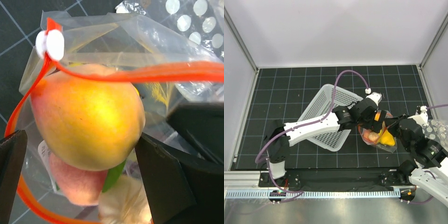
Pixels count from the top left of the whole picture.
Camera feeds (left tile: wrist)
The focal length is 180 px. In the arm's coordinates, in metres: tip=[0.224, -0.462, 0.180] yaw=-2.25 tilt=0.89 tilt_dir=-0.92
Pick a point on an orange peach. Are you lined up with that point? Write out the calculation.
Orange peach: at (89, 121)
Where the gripper would land, going straight down: (80, 136)
Error right in the image ≈ -0.005 m, ignoring height (the point only appears right of the landing spot because of the viewpoint)
Error up in the image ≈ 0.014 m
Image right, in the arm's axes = (cos(yaw), sin(yaw)) = (cos(-2.25), sin(-2.25)) = (-0.628, -0.778)
Image up, in the arm's axes = (-sin(yaw), cos(yaw)) = (0.778, -0.628)
Move = error right × image right + error up × image up = -0.005 × (-0.628, -0.778) + 0.014 × (0.778, -0.628) = (0.014, -0.005) m
Target = tip + move = (0.224, -0.462) + (0.014, -0.005) = (0.238, -0.467) m
Length of the move = √(0.014² + (-0.005)²) = 0.015 m
Lined up (within 0.02 m)? 0.015 < 0.02, so yes
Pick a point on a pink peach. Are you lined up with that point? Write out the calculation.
Pink peach: at (75, 185)
Where the gripper would land, going straight down: (80, 136)
Error right in the image ≈ -0.004 m
Error up in the image ≈ -0.041 m
Image right, in the arm's axes = (cos(yaw), sin(yaw)) = (cos(-2.25), sin(-2.25)) = (-0.628, -0.778)
Image up, in the arm's axes = (-sin(yaw), cos(yaw)) = (0.778, -0.628)
Move = error right × image right + error up × image up = -0.004 × (-0.628, -0.778) + (-0.041) × (0.778, -0.628) = (-0.029, 0.029) m
Target = tip + move = (0.224, -0.462) + (-0.029, 0.029) = (0.195, -0.433) m
Length of the move = √((-0.029)² + 0.029²) = 0.041 m
Lined up (within 0.02 m)? 0.041 ≥ 0.02, so no
